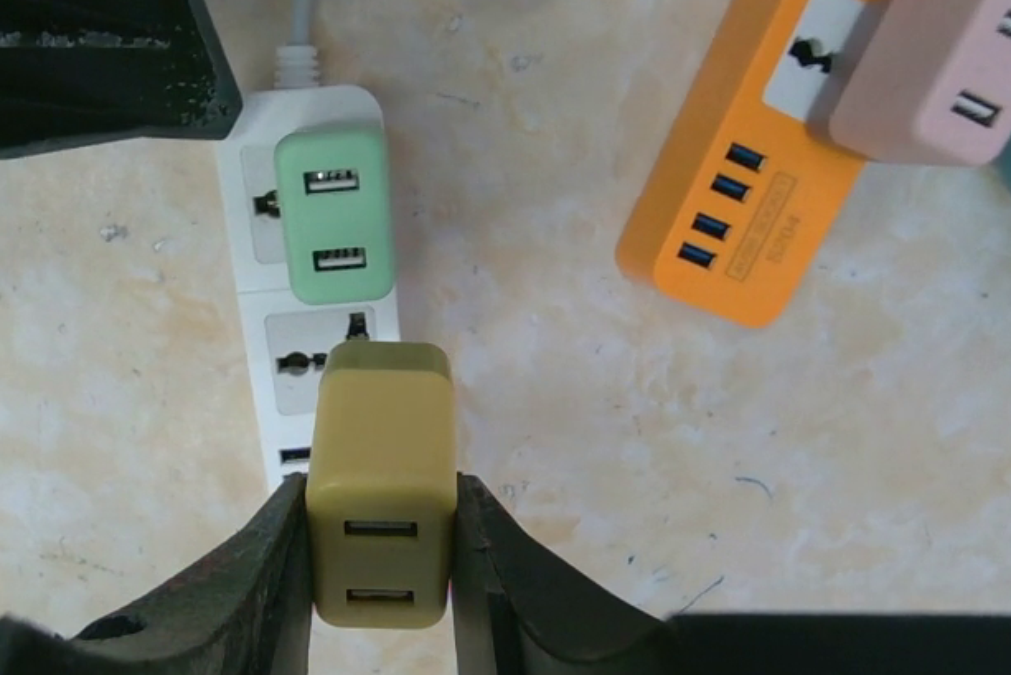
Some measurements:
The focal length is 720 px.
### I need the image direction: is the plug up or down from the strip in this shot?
down

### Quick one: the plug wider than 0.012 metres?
yes

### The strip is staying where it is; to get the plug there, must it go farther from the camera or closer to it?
farther

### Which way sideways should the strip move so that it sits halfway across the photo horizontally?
right

